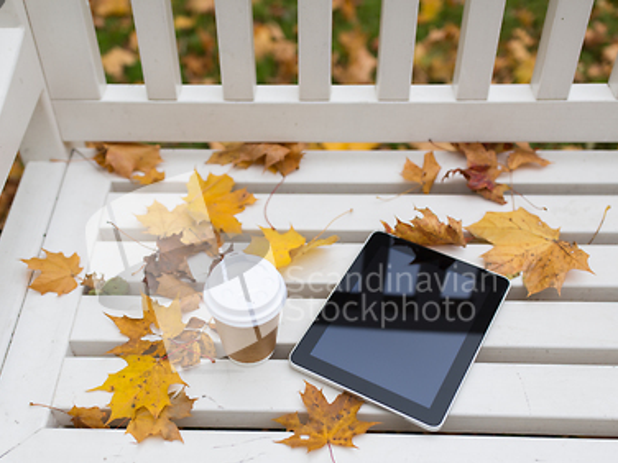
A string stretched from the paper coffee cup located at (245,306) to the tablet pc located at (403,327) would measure 197 millimetres.
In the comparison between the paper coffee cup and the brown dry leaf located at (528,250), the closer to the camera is the paper coffee cup.
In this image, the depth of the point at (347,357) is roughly 918 millimetres.
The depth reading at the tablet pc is 944 millimetres.
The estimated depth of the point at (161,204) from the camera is 1034 millimetres.
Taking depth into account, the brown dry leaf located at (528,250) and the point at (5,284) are 592 millimetres apart.
